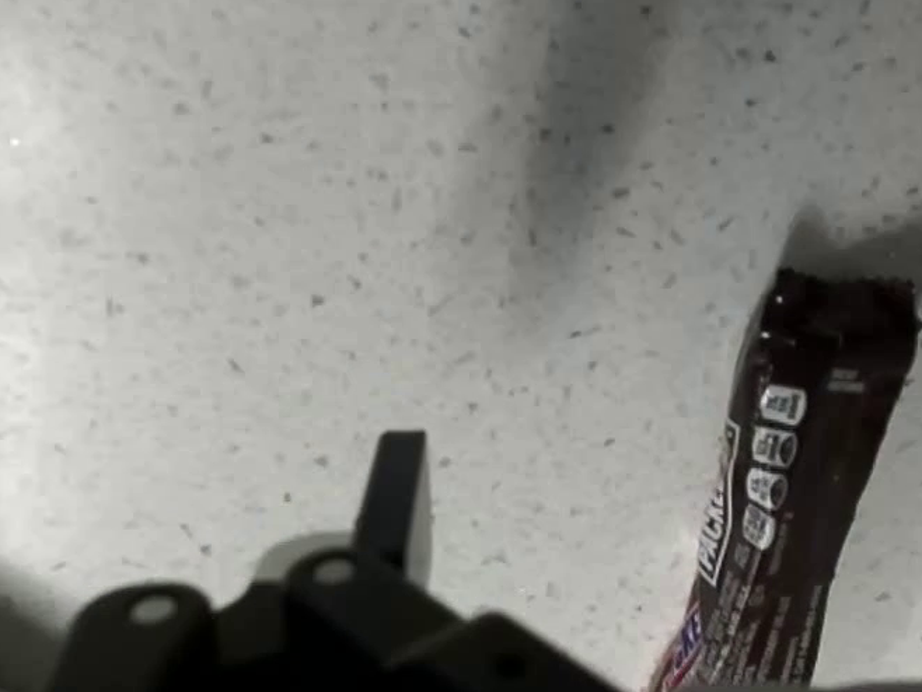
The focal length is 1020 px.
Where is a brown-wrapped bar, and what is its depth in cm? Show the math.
Position in the image: (835, 328)
Opposite edges: (719, 475), (853, 511)
Apparent size = sqrt((853 - 719)^2 + (511 - 475)^2) = 139 px
Physical size: about 2.7 cm
Distance from the camera = focal length * physical size / apparent size = 1020 * 2.7 / 139 = 19.8 cm
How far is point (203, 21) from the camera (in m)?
0.176
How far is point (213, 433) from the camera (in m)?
0.209
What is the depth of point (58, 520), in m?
0.214
